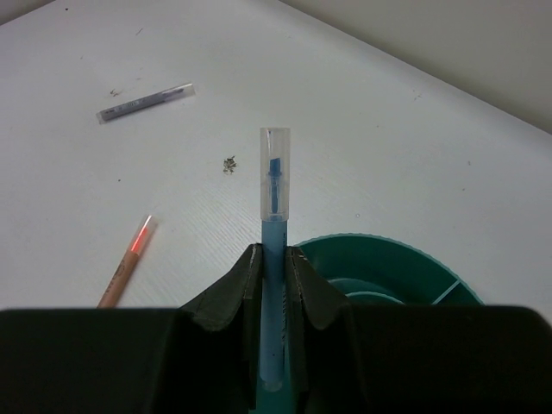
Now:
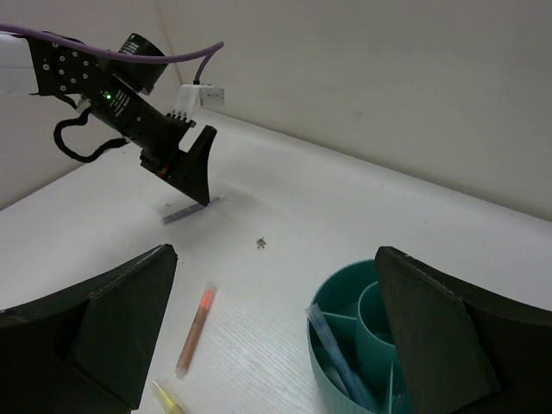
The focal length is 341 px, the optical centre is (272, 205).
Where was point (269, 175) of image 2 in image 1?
[257, 63]
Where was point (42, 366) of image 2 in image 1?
on the gripper
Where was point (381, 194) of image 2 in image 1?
[412, 109]
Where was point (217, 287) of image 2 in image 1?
[158, 224]
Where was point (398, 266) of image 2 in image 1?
on the gripper
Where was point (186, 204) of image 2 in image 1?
[136, 95]
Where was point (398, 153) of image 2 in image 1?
[450, 49]
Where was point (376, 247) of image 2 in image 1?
[391, 191]
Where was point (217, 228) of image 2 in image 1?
[172, 136]
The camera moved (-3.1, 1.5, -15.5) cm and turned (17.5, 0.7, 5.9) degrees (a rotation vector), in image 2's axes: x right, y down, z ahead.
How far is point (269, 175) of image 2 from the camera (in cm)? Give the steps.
Match in image 1: (257, 63)
Lens distortion: small
With the camera's turn undone = (257, 63) rotated by (-17.5, -0.7, -5.9) degrees = (246, 177)
Parallax in x = 246 - 269 = -23 px
Pixels from centre = 246 - 272 = -26 px
Depth = (focal length * move right - pixels from centre * move ahead) / parallax = (341 * (-3.1) - (-26) * (-15.5)) / (-23) = (-1057.1 - 403) / (-23) = -1460.1 / (-23) = 63.5 cm
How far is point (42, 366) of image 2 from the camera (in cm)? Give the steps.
Match in image 1: it moves with the camera, so can't triangulate
Depth by eye ≈ 6.8 cm
